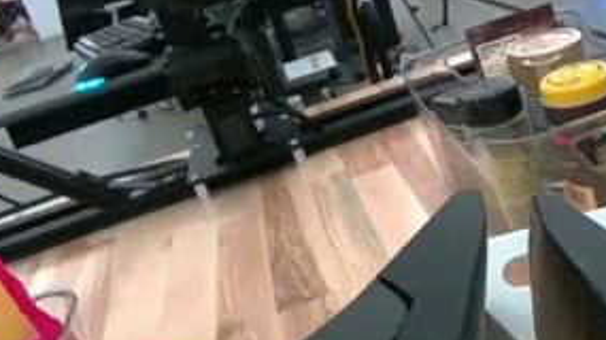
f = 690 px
Okay, how far behind the spot at [445, 300] does the spot at [279, 130] sit in inches? -> 29
Camera distance of the spot at [447, 217] in inches? -> 4
Which of the spot at [507, 185] and the spot at [215, 60] is at the greater distance from the camera? -> spot at [215, 60]
The spot at [279, 130] is how far from the spot at [215, 60] in inches? -> 5
Camera-to-spot at [190, 215] range in inches? -> 29
